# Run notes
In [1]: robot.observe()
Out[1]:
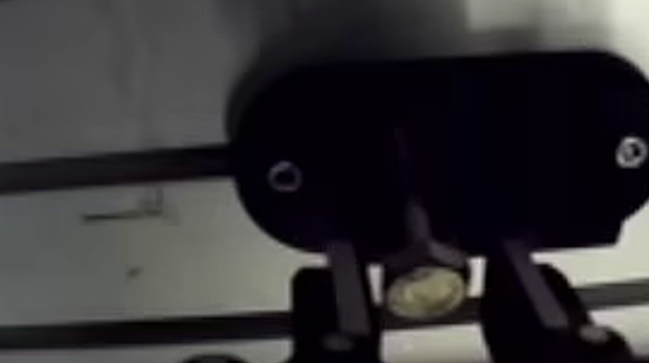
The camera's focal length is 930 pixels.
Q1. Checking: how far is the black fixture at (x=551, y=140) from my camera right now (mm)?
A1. I'd say 204 mm.

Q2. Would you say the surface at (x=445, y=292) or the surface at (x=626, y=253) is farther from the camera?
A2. Probably the surface at (x=626, y=253).

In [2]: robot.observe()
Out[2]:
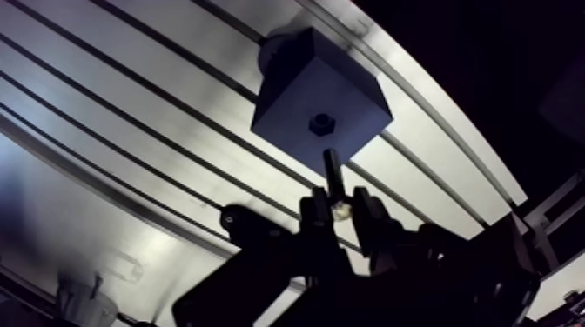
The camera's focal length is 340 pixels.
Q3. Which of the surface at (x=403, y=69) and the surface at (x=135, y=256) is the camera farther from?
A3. The farther one is the surface at (x=135, y=256).

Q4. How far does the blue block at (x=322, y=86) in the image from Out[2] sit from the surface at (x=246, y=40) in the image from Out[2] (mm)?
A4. 93 mm

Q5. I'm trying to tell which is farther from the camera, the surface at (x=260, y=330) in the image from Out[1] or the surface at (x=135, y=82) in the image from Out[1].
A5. The surface at (x=260, y=330) in the image from Out[1], by depth.

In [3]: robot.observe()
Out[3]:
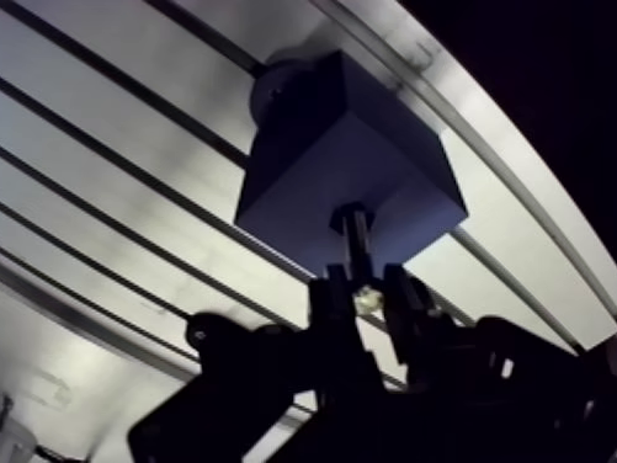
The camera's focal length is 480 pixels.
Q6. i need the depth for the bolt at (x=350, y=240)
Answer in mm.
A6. Roughly 189 mm.

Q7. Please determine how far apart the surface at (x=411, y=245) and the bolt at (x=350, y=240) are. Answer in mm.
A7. Roughly 38 mm in a straight line.

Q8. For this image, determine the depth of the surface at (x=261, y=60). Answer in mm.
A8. About 227 mm from the camera.

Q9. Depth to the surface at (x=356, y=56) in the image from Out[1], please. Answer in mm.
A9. Roughly 206 mm.

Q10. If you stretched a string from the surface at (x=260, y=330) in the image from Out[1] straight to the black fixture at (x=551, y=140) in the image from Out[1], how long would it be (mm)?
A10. approx 93 mm

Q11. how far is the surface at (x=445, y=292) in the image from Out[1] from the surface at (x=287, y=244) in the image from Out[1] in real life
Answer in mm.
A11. Around 50 mm, point to point.

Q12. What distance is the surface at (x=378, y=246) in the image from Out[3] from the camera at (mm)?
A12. It's 213 mm away.

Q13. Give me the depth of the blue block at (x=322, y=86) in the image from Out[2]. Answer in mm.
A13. Approximately 216 mm.

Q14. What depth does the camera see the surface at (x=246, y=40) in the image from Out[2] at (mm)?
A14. Somewhere near 267 mm.

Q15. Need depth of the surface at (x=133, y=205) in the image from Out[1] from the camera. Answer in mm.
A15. 222 mm, roughly.

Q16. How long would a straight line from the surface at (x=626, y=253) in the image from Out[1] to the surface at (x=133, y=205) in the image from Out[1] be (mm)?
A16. That's roughly 128 mm.

